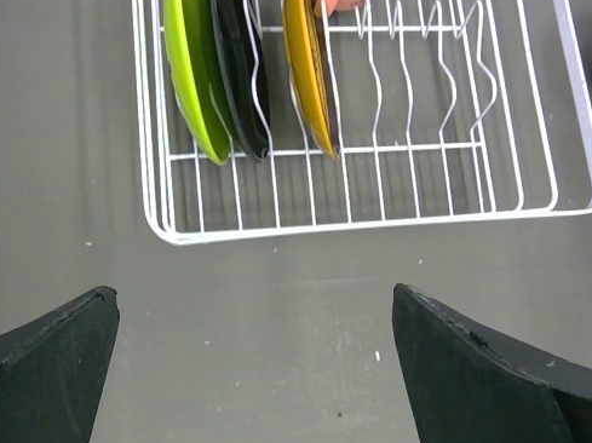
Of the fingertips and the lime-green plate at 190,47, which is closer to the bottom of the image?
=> The fingertips
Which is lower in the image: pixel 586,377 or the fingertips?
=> Pixel 586,377
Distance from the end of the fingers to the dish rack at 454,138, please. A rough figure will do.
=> 0.36 m
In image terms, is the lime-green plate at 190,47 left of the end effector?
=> Yes
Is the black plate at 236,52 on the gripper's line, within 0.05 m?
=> Yes
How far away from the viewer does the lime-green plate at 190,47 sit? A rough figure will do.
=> 0.26 m
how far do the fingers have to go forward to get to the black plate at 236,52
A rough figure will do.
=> 0.20 m
